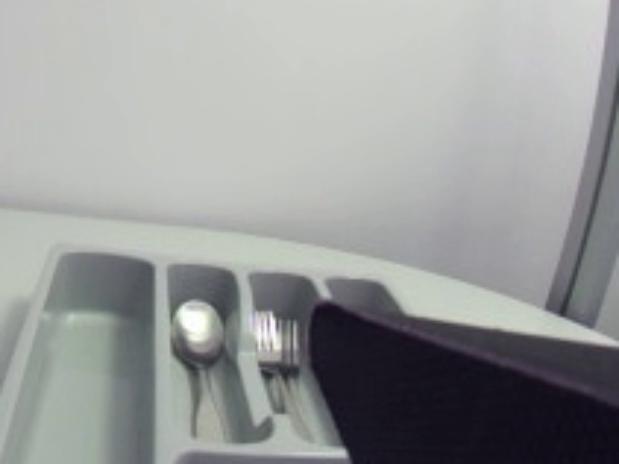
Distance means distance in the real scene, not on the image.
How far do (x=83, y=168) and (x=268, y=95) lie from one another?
0.795ft

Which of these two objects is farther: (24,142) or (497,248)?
(497,248)

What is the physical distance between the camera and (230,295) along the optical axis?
0.523m

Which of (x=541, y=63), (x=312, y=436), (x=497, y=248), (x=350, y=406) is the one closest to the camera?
(x=350, y=406)

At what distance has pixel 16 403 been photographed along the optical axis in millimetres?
314

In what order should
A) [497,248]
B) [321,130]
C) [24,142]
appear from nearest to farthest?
[24,142] < [321,130] < [497,248]

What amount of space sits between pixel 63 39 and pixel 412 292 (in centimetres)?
48.8

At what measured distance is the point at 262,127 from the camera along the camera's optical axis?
2.670 feet

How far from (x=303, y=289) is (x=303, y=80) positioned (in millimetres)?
349

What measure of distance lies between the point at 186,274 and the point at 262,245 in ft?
0.856

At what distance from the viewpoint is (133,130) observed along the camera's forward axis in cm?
76.8

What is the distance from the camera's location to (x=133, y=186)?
79.0cm

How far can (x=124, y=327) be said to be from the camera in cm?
51.7

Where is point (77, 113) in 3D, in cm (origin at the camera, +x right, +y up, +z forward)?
(-27.0, 13.9, 74.1)

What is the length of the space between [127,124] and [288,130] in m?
0.200

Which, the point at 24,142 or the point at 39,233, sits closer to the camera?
the point at 39,233

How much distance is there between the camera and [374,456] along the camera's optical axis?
0.295 ft

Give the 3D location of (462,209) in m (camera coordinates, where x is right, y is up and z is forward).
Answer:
(0.219, 0.026, 0.937)

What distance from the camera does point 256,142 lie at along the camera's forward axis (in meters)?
0.817

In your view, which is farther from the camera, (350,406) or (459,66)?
(459,66)

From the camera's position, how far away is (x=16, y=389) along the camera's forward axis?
0.323m

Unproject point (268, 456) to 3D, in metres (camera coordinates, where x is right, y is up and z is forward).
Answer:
(-0.016, -0.115, 0.330)

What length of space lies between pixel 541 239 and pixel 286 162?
0.437 m
